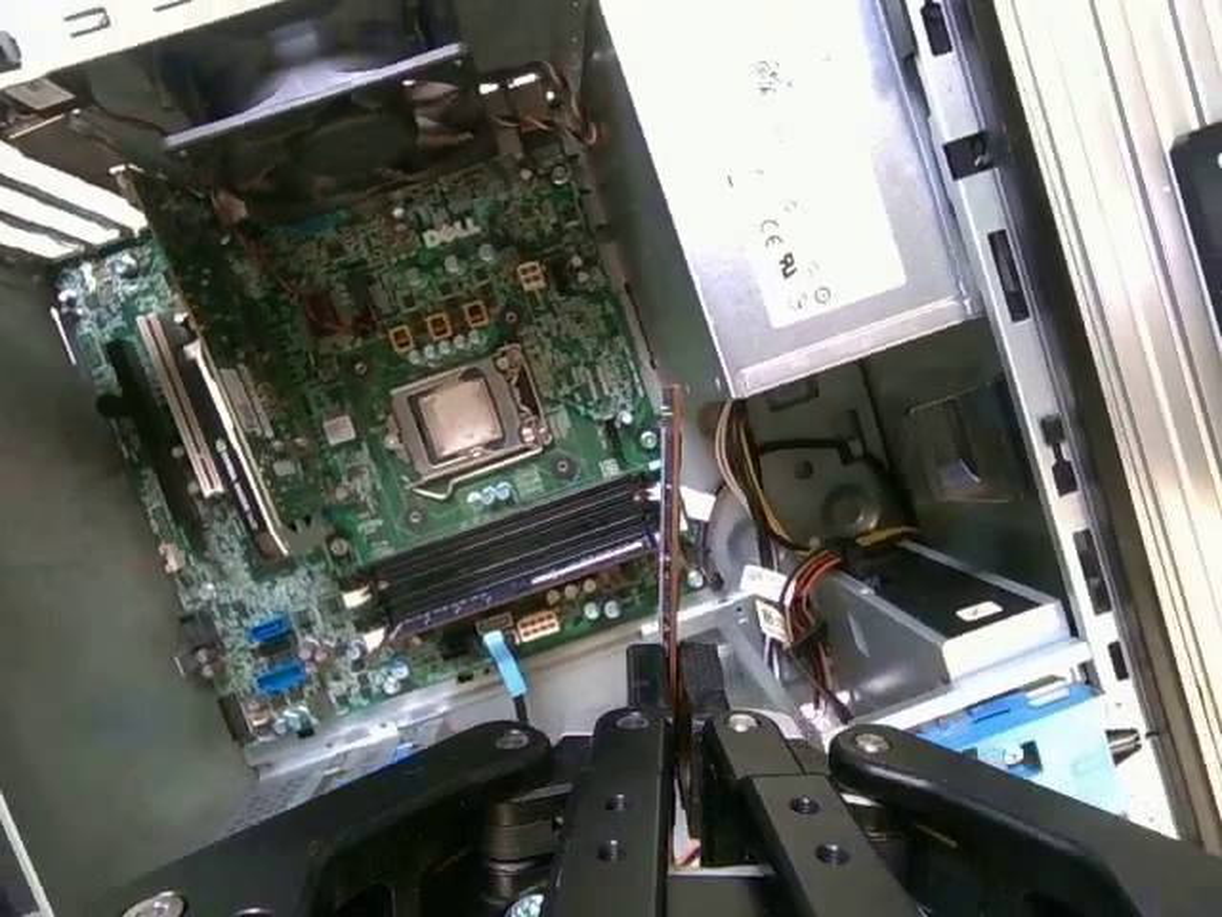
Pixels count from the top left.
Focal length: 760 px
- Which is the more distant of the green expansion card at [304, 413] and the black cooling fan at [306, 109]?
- The green expansion card
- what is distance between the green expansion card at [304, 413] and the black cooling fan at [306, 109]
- ~16.8 cm
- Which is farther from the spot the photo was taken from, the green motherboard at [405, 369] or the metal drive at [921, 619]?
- The green motherboard
